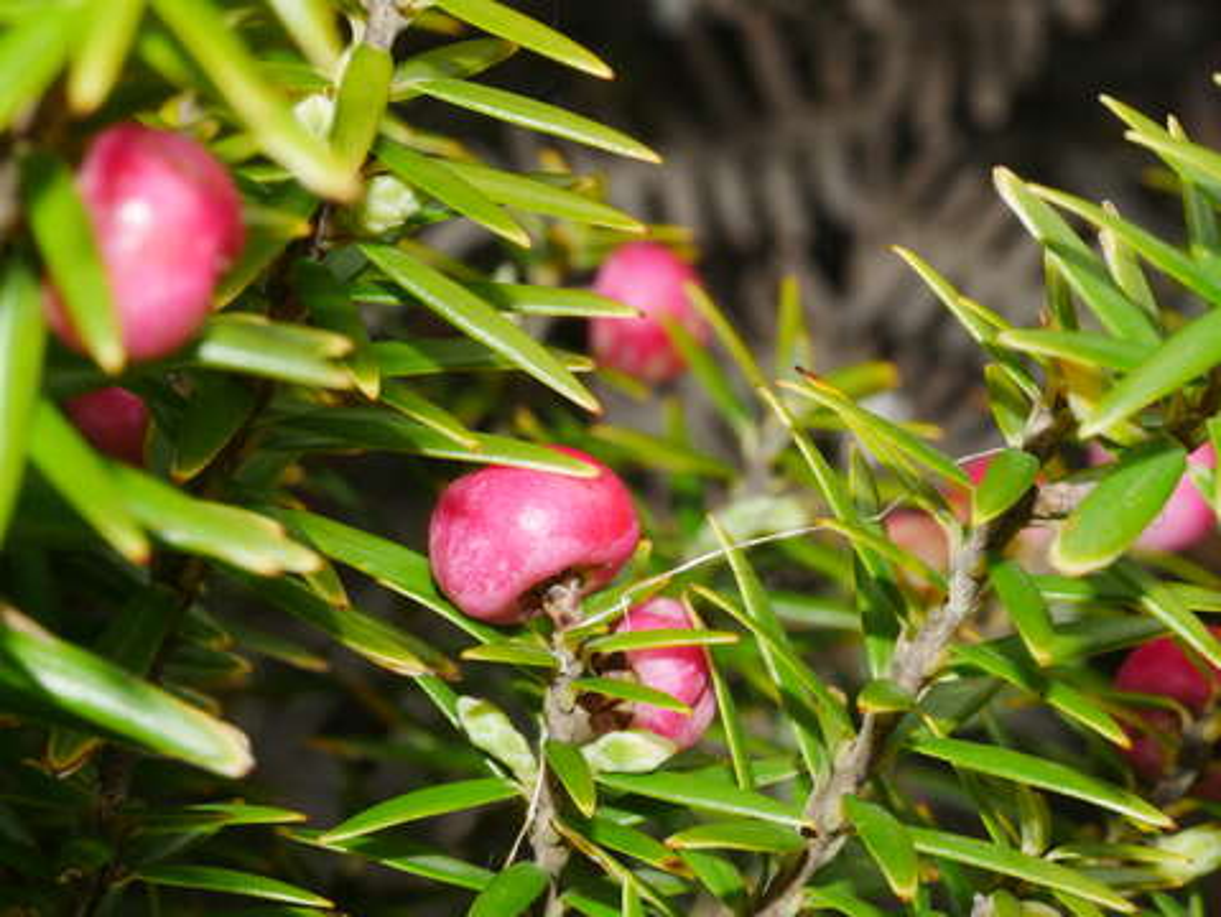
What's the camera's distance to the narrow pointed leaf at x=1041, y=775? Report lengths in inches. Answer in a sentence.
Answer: From the viewpoint of this photo, the narrow pointed leaf at x=1041, y=775 is 4 in away.
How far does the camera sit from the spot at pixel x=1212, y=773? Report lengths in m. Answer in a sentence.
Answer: The spot at pixel x=1212, y=773 has a depth from the camera of 0.11 m.
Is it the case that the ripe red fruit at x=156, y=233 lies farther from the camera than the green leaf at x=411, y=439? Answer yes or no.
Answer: no
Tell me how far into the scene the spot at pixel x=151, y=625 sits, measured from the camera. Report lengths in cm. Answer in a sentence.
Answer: In this image, the depth of the spot at pixel x=151, y=625 is roughly 9 cm.
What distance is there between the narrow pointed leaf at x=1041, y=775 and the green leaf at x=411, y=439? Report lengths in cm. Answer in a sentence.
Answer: The Euclidean distance from the narrow pointed leaf at x=1041, y=775 to the green leaf at x=411, y=439 measures 3 cm.
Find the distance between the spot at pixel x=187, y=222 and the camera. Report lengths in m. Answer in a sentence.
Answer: Looking through the camera, the spot at pixel x=187, y=222 is about 0.07 m away.
